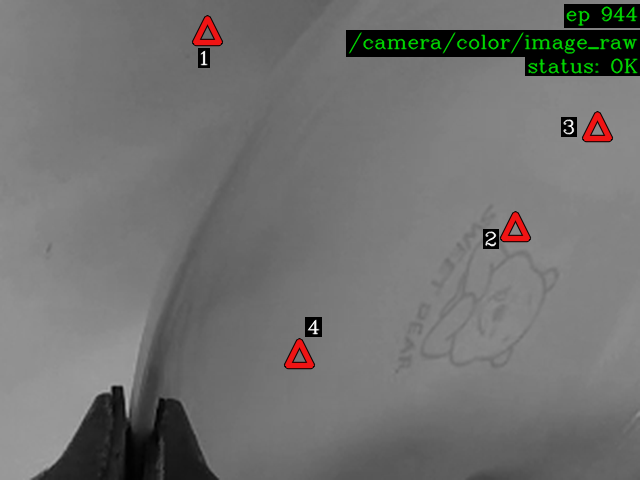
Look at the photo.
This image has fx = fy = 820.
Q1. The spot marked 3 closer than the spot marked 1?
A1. yes

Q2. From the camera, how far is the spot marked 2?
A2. 7.4 inches

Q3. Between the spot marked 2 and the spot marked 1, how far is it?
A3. 7.9 inches

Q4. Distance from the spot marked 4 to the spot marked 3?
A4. 3.1 inches

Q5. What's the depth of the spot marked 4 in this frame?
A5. 6.5 inches

